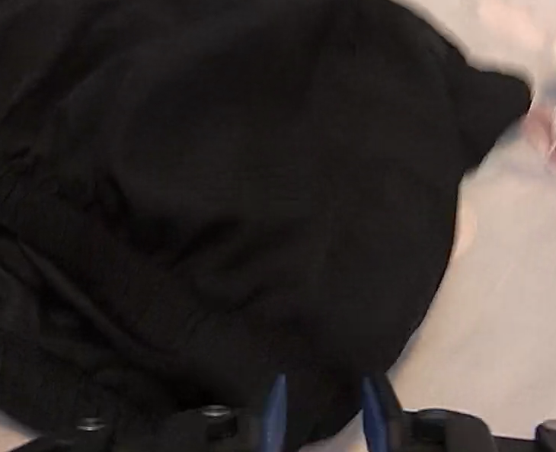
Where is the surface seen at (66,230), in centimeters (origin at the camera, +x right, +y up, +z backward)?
(-8.9, -0.1, -22.9)

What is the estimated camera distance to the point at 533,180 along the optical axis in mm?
337

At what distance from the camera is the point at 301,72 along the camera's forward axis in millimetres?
308

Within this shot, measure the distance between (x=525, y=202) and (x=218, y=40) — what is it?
20.2 cm

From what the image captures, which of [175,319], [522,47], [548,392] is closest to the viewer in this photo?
[175,319]

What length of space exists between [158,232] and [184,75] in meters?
0.086

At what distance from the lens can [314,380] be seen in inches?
8.11

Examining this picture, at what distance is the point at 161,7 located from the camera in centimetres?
31.9

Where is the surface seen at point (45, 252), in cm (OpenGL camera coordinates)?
(-9.8, -1.0, -22.5)

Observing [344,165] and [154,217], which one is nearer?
[154,217]

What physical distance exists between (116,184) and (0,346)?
8.3 centimetres

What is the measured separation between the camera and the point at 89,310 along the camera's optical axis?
0.696ft

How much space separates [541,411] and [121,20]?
30.7 centimetres

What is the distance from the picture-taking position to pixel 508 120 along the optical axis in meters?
0.329

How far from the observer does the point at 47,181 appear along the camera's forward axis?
0.785 ft

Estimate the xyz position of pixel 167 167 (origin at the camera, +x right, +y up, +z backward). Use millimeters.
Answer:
(-49, 26, -248)

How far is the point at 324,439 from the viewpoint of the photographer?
0.204m

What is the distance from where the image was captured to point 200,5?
0.323 m

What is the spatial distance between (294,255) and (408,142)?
0.334 ft

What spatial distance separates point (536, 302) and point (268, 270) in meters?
0.153

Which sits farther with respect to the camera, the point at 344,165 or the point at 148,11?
the point at 148,11

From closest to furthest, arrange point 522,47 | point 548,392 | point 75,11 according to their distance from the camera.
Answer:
1. point 548,392
2. point 75,11
3. point 522,47
